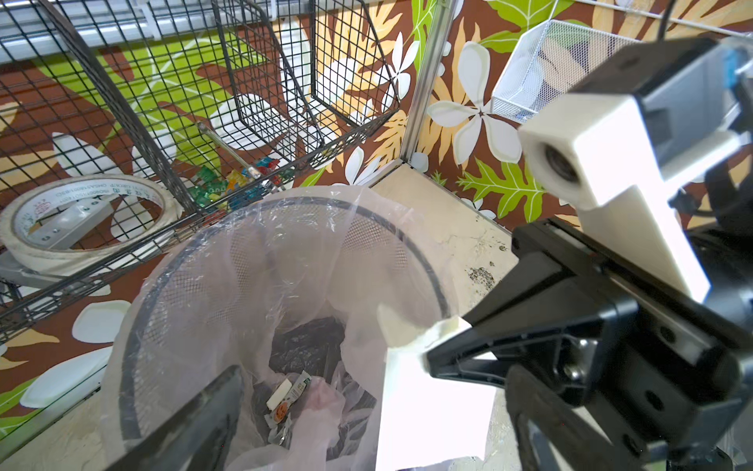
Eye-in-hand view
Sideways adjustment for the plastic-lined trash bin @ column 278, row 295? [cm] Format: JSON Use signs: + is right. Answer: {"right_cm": -11.9}
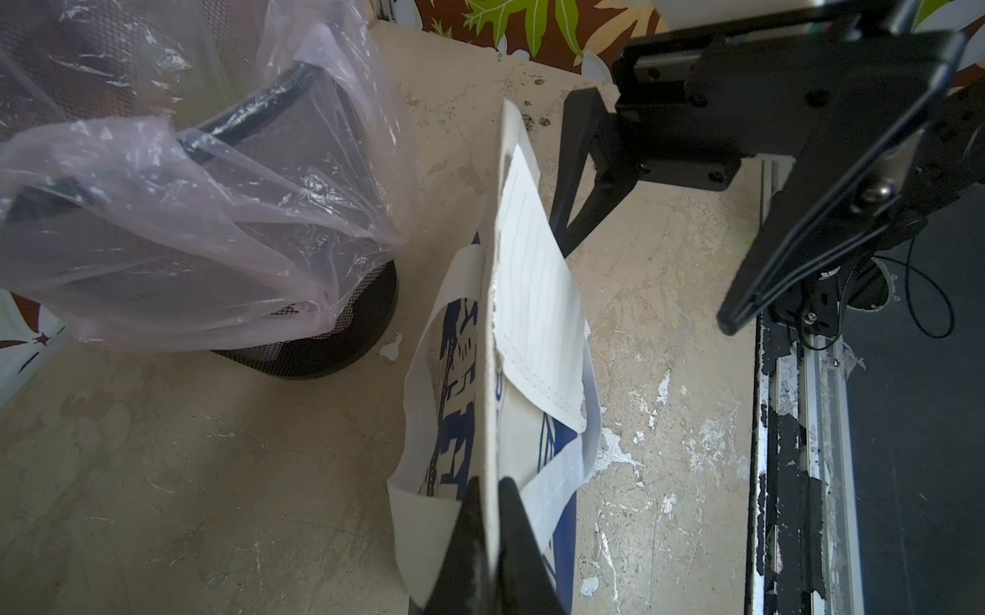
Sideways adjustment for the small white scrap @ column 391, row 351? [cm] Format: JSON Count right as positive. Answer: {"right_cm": -10.7}
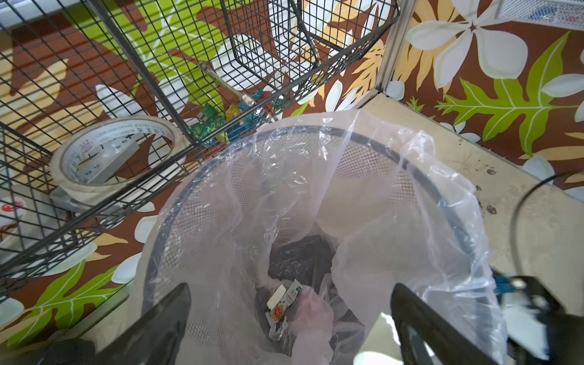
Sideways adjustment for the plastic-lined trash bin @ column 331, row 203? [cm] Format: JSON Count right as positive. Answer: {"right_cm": 5.0}
